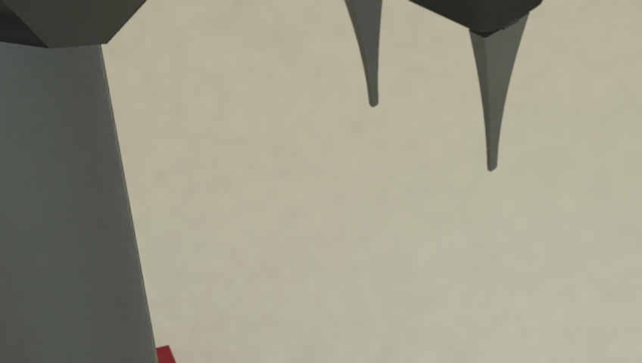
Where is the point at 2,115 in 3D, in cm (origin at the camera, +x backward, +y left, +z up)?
(-24.5, 5.8, 1.2)

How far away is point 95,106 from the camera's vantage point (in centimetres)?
27.0

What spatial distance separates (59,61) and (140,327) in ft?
0.269

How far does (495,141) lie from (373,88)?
0.099 meters

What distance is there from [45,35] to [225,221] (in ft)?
2.385

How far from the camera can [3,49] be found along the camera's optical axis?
239 mm

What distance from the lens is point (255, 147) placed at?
1016 mm

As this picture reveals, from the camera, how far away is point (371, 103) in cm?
82.1

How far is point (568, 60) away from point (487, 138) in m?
0.395

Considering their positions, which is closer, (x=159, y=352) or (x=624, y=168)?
(x=159, y=352)

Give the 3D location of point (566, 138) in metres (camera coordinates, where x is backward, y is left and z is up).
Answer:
(-1.017, -0.186, 0.033)

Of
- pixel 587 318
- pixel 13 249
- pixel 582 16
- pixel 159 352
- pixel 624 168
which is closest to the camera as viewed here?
pixel 13 249

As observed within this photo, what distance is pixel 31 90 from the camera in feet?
0.815

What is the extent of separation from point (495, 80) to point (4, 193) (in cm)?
49.2

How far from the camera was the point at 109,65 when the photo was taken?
44.39 inches

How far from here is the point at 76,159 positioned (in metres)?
0.265

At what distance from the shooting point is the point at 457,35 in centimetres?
115.7

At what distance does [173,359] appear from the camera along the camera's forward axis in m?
0.778

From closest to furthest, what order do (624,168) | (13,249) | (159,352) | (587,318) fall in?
(13,249), (159,352), (587,318), (624,168)

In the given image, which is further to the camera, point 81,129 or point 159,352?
point 159,352

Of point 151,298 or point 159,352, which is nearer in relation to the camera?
point 159,352

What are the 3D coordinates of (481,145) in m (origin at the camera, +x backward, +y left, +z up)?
(-1.011, -0.120, 0.027)

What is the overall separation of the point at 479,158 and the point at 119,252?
72.3 centimetres
